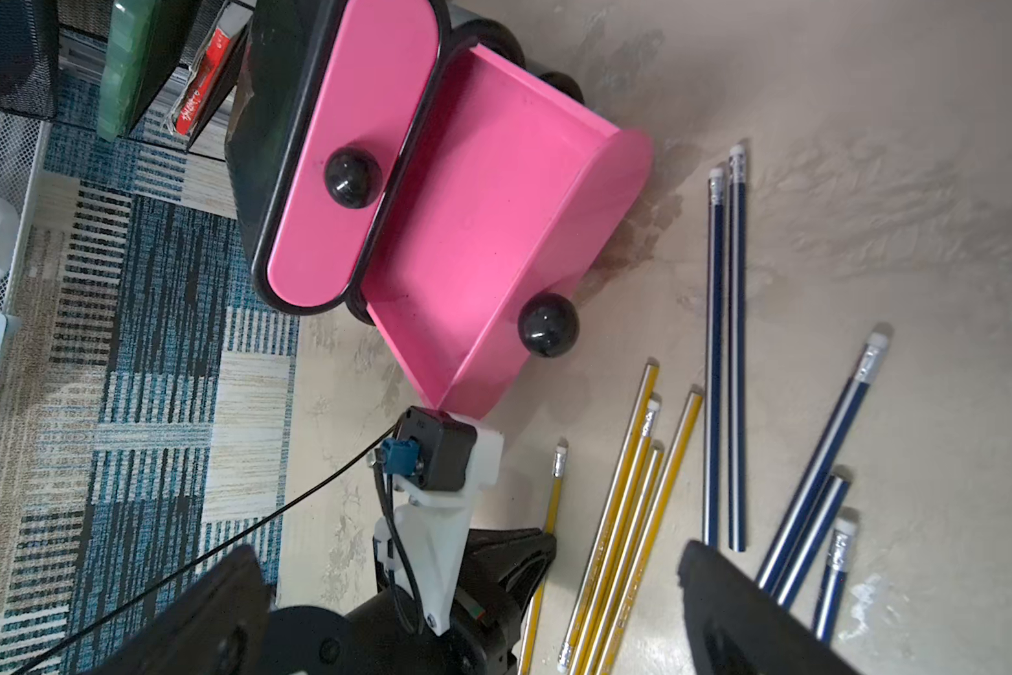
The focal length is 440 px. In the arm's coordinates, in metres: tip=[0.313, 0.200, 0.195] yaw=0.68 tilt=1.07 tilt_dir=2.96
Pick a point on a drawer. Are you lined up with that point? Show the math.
Drawer: pixel (616, 208)
Where the gripper would land, going straight down: (766, 511)
Gap right in the image ≈ -0.024 m
Gap up in the image ≈ 0.134 m
Image right, in the arm's axes = (cos(yaw), sin(yaw)) = (cos(0.68), sin(0.68)) = (0.778, 0.629)
Image up, in the arm's axes = (-sin(yaw), cos(yaw)) = (-0.629, 0.778)
Move = gap right × image right + gap up × image up = -0.024 × (0.778, 0.629) + 0.134 × (-0.629, 0.778) = (-0.103, 0.089) m
Target = tip + move = (0.313, 0.200) + (-0.103, 0.089) = (0.210, 0.289) m
Distance to move = √((-0.103)² + 0.089²) = 0.136 m
Lined up (within 0.02 m)? 0.136 ≥ 0.02, so no
